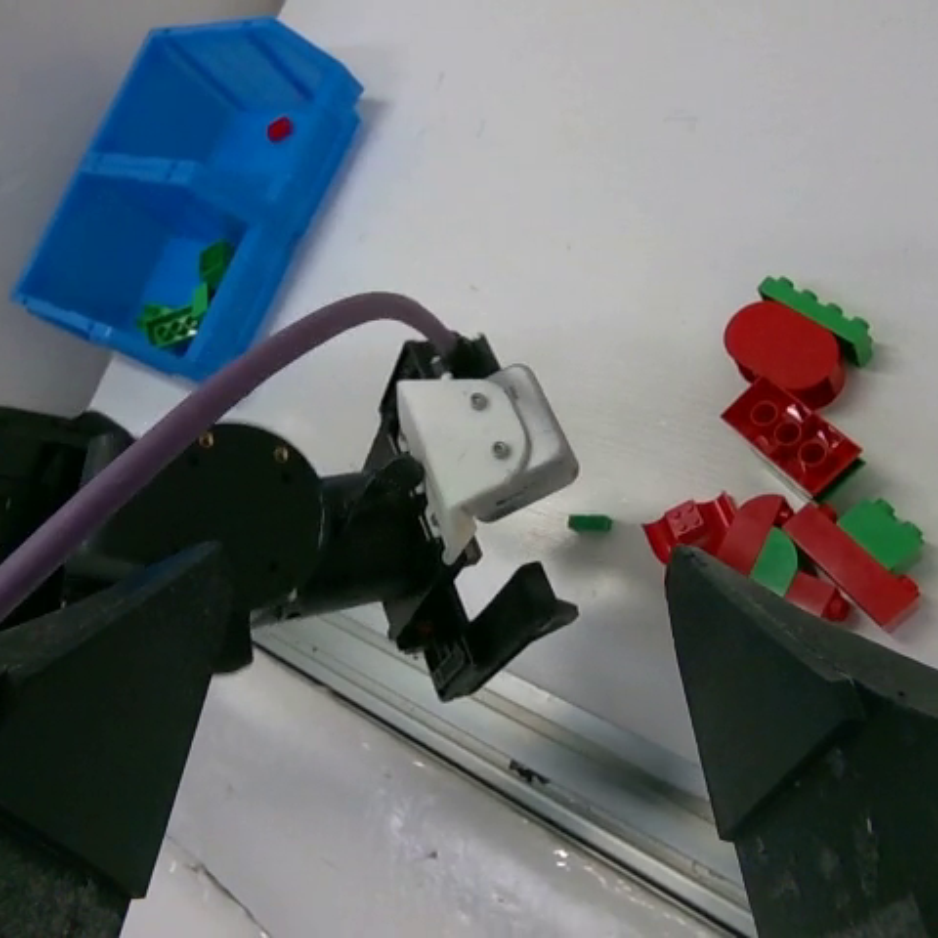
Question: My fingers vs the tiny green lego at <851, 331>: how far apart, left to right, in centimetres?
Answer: It's 19.5 centimetres to the right.

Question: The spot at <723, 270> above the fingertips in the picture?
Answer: Yes.

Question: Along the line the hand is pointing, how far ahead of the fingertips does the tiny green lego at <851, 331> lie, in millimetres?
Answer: I'd say 219 millimetres.

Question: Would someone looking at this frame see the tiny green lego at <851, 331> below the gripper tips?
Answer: No.

